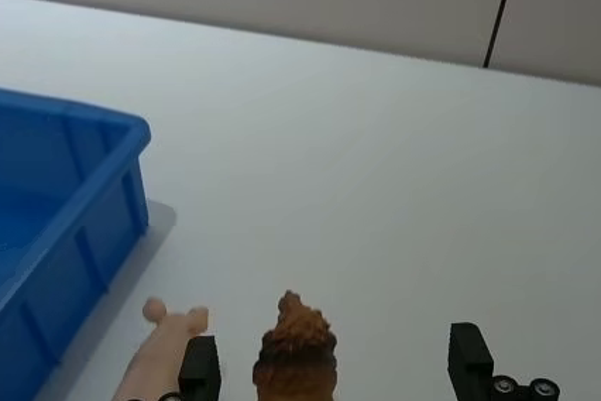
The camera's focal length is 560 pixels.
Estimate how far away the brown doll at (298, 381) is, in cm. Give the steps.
True span ~ 3.1 cm
Edge pixels: (256, 384), (336, 380)
Span in the image = sqrt((336 - 256)**2 + (384 - 380)**2) = 80 px
Distance from the camera = focal length * true span / span in the image = 560 * 3.1 / 80 = 21.7 cm
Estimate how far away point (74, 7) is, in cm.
56.9
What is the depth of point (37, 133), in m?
0.325
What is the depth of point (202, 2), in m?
0.551
